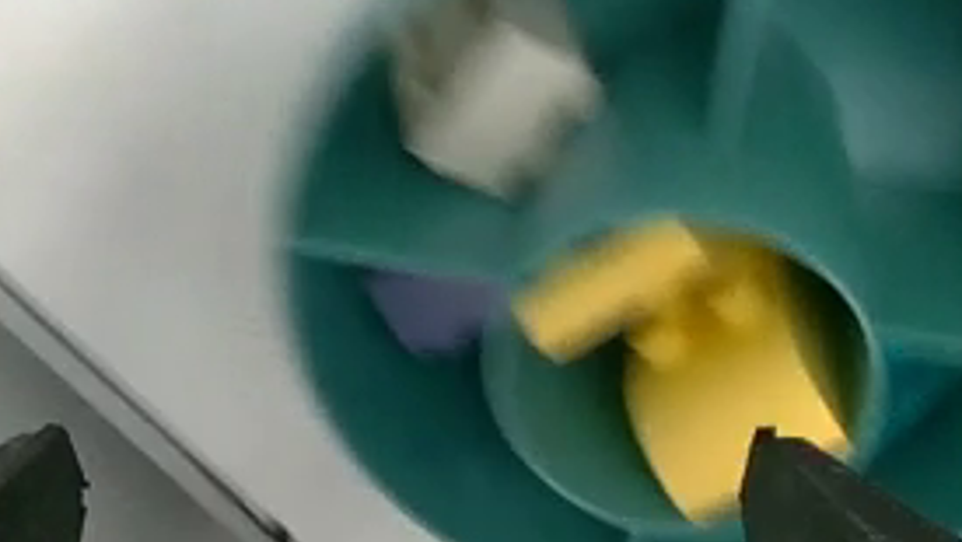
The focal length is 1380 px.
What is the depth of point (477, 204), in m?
0.261
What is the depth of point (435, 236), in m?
0.251
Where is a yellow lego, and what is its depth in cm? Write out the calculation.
Pixel: (739, 358)
Endpoints: (635, 422), (825, 325)
Size in the image = √((825 − 635)² + (422 − 325)²) = 213 px
Real size ≈ 3.6 cm
Distance from the camera = focal length × real size / size in the image = 1380 × 3.6 / 213 = 23.3 cm
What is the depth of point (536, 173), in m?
0.258
